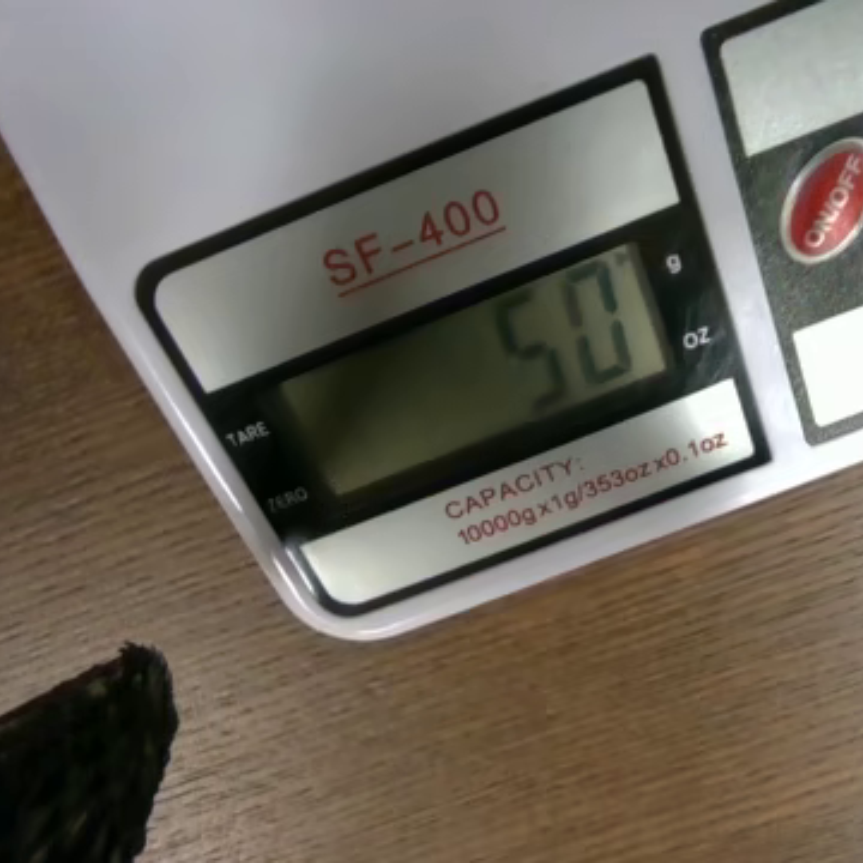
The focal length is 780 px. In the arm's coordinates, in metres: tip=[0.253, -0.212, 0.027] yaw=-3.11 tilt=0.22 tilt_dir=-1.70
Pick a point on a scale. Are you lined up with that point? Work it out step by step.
Scale: at (550, 267)
Going straight down, the gripper lands at: (535, 579)
Gap right in the picture ~ 0.002 m
Gap up in the picture ~ 0.052 m
Picture right, in the arm's axes = (cos(yaw), sin(yaw)) = (cos(-3.11), sin(-3.11)) = (-1.000, -0.032)
Picture up, in the arm's axes = (-sin(yaw), cos(yaw)) = (0.032, -1.000)
Move = gap right * picture right + gap up * picture up = 0.002 * (-1.000, -0.032) + 0.052 * (0.032, -1.000) = (0.000, -0.052) m
New position = tip + move = (0.253, -0.212) + (0.000, -0.052) = (0.253, -0.264) m
Length of the move = sqrt(0.000**2 + (-0.052)**2) = 0.052 m
Lined up (within 0.02 m)? 0.052 >= 0.02, so no
